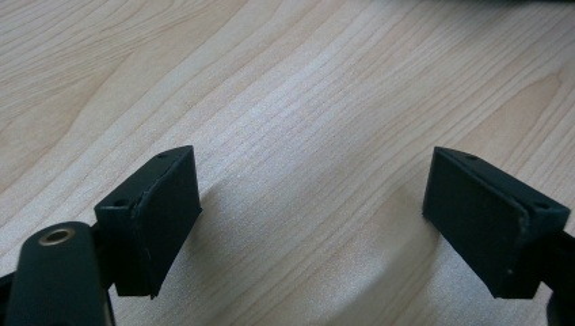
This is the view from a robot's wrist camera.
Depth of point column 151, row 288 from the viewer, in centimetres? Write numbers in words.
Six centimetres.
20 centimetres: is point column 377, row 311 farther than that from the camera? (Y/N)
N.
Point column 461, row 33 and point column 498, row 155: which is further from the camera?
Point column 461, row 33.
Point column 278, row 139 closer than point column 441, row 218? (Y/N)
N.
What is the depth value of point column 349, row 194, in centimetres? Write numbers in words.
Ten centimetres.
